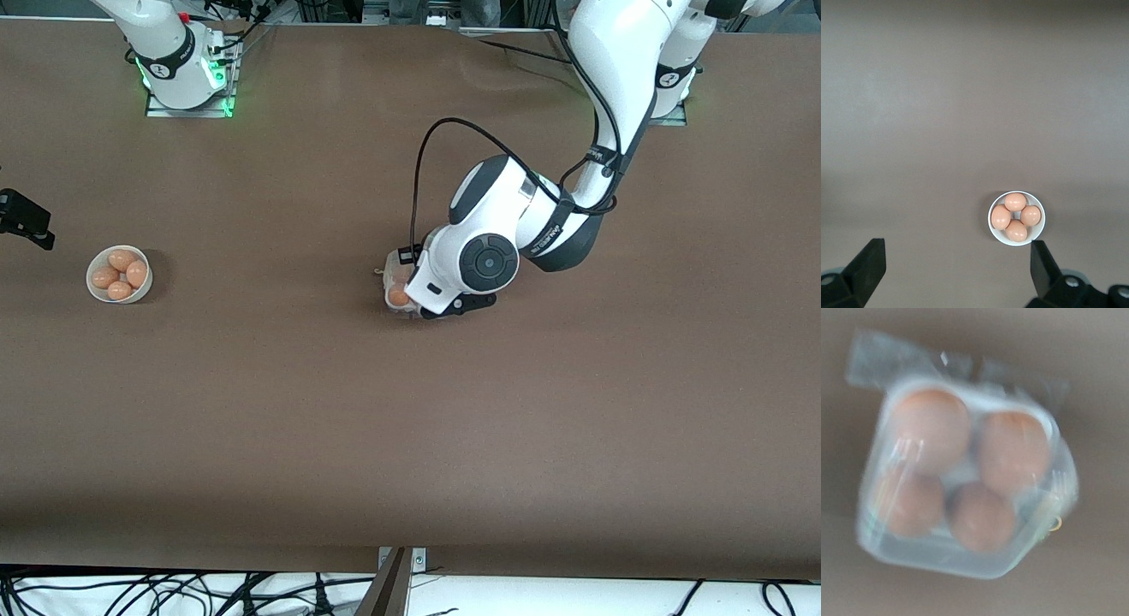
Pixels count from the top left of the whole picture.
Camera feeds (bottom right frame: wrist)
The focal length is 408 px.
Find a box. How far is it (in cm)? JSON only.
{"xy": [963, 485], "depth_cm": 23.6}
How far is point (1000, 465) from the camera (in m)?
0.22
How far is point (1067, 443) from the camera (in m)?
0.27
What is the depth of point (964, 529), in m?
0.24
